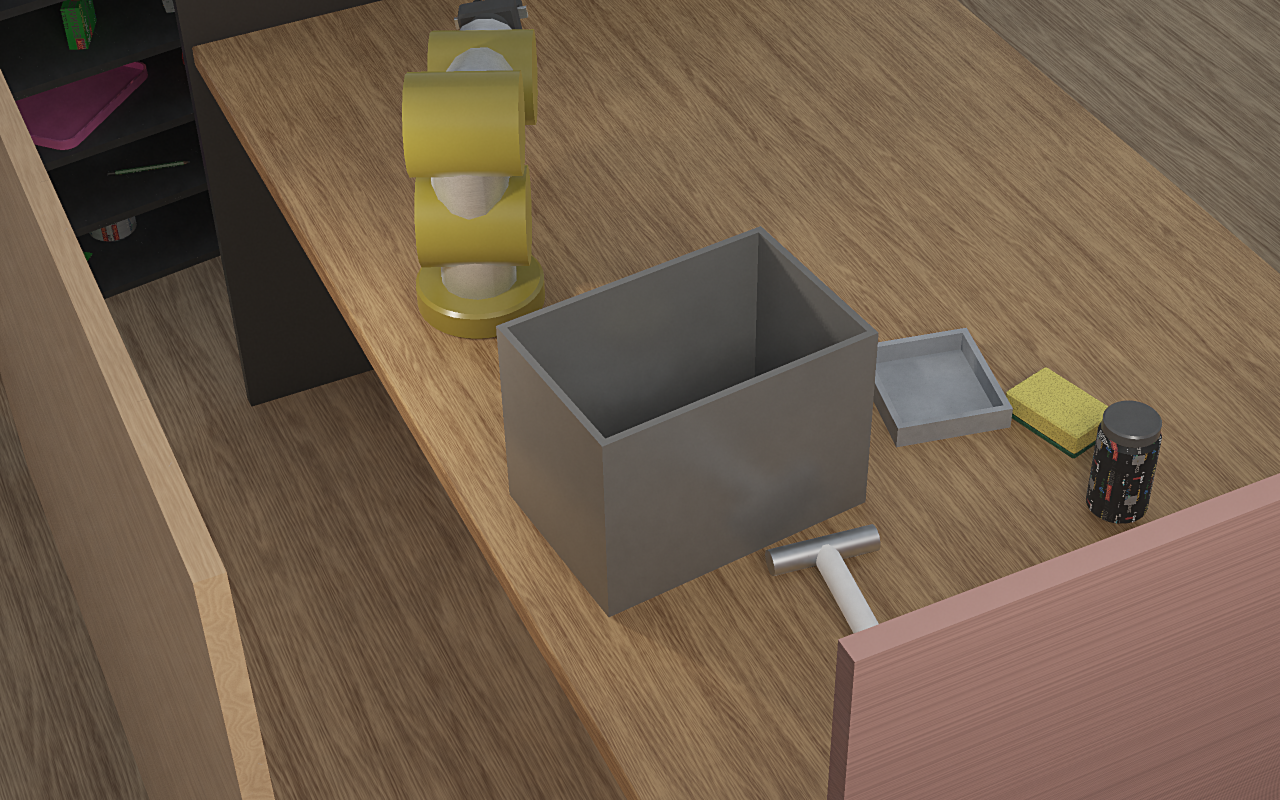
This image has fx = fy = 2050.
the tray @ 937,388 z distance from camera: 2.2 m
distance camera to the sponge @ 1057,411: 2.1 m
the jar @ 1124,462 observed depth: 2.0 m
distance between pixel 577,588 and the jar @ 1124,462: 0.5 m
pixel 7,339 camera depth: 2.4 m
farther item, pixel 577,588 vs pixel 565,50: pixel 565,50
